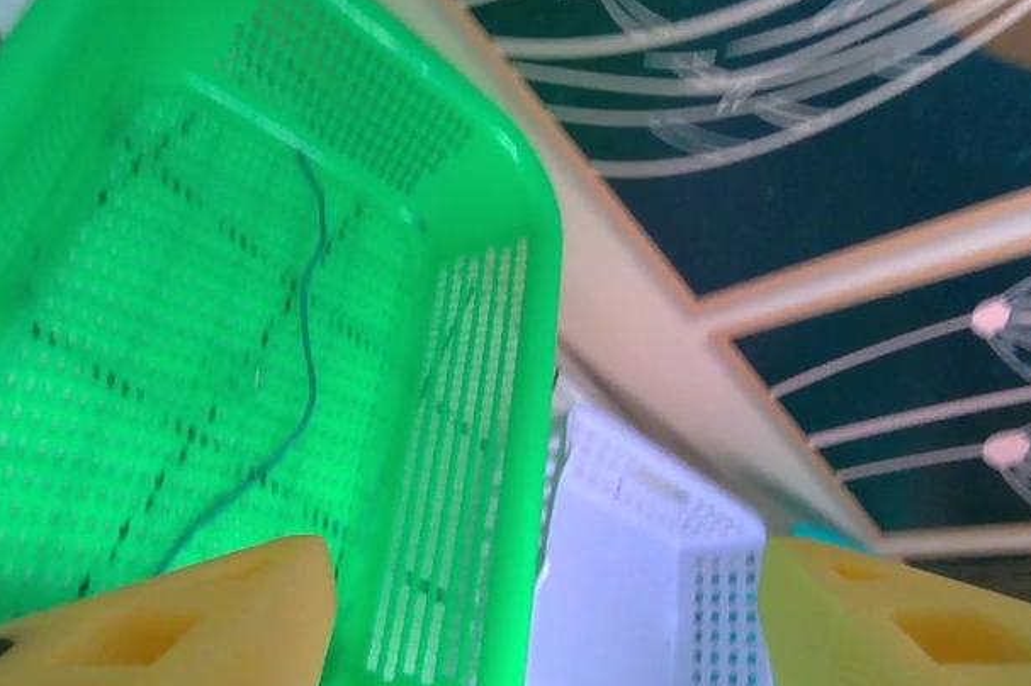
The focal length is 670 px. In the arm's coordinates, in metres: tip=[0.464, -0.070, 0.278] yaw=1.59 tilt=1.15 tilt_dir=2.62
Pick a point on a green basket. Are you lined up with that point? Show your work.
Green basket: pixel (255, 191)
Spot straight below the gripper: (20, 611)
Offset right in the picture ≈ 0.049 m
Offset up in the picture ≈ 0.216 m
Picture right, in the arm's axes = (cos(yaw), sin(yaw)) = (cos(1.59), sin(1.59)) = (-0.019, 1.000)
Picture up, in the arm's axes = (-sin(yaw), cos(yaw)) = (-1.000, -0.019)
Move = offset right × picture right + offset up × picture up = 0.049 × (-0.019, 1.000) + 0.216 × (-1.000, -0.019) = (-0.217, 0.045) m
Target = tip + move = (0.464, -0.070) + (-0.217, 0.045) = (0.247, -0.025) m
Distance to move = √((-0.217)² + 0.045²) = 0.222 m
Lined up (within 0.02 m)? 0.222 ≥ 0.02, so no
